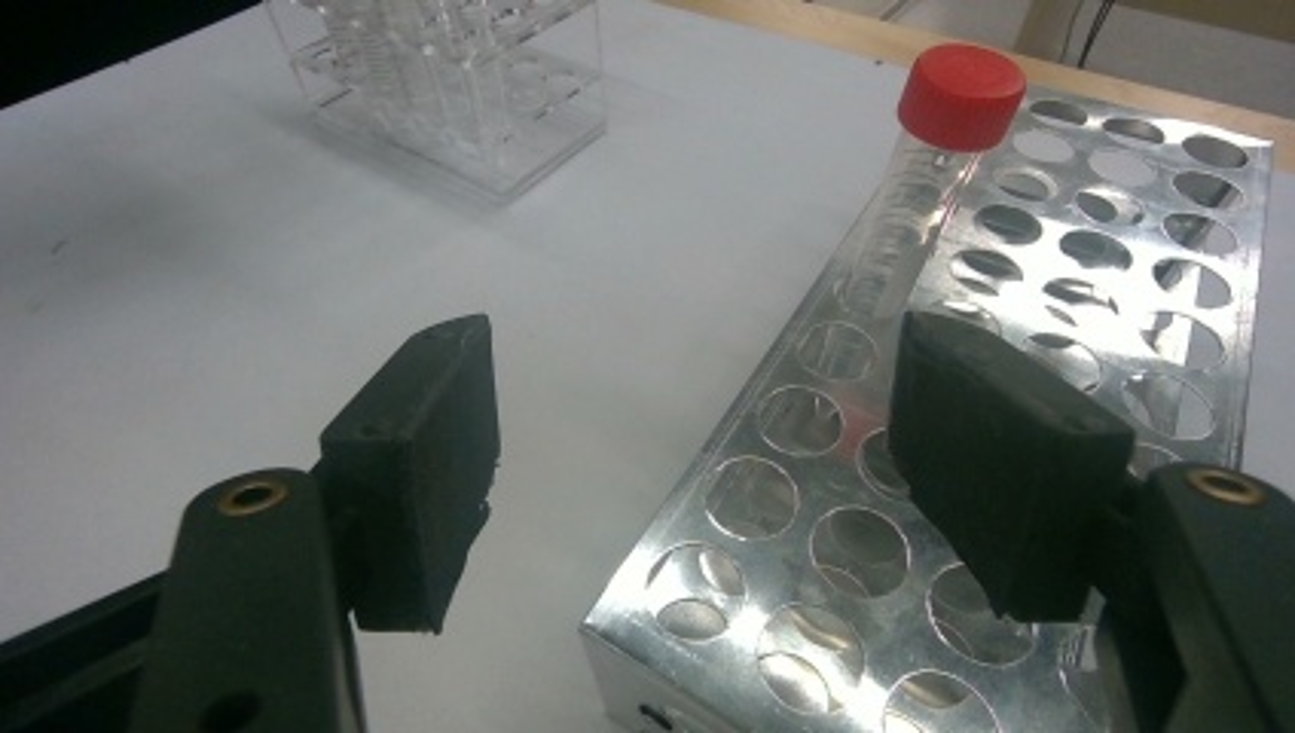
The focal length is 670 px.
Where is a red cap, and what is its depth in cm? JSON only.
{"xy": [963, 90], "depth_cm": 12.0}
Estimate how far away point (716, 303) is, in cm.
27.4
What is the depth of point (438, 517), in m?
0.08
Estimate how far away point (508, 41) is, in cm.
27.5
